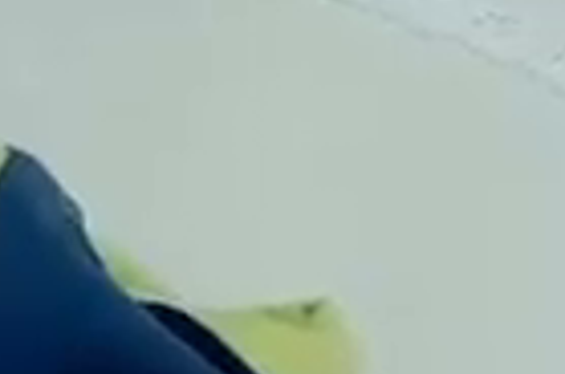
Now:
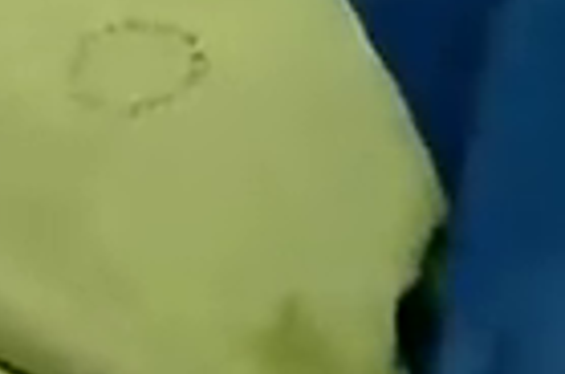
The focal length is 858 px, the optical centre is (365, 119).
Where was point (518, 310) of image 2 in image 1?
out of view
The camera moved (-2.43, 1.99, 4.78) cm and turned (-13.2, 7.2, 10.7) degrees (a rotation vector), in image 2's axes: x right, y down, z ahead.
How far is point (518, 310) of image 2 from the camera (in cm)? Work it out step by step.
In image 1: out of view, so can't triangulate
Estimated depth: about 14.5 cm
